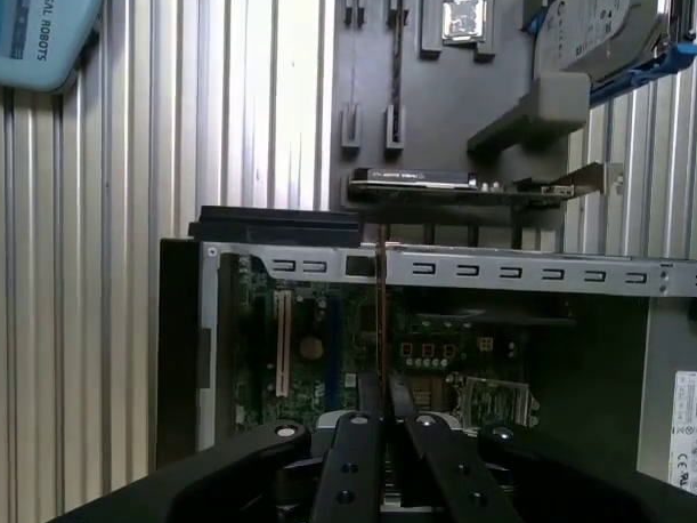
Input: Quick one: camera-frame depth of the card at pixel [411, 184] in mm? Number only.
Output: 309
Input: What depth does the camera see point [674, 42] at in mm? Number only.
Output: 234
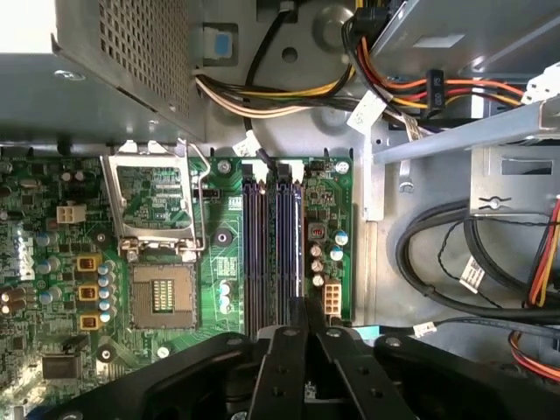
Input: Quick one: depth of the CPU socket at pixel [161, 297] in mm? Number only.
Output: 217
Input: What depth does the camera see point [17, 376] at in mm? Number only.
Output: 219
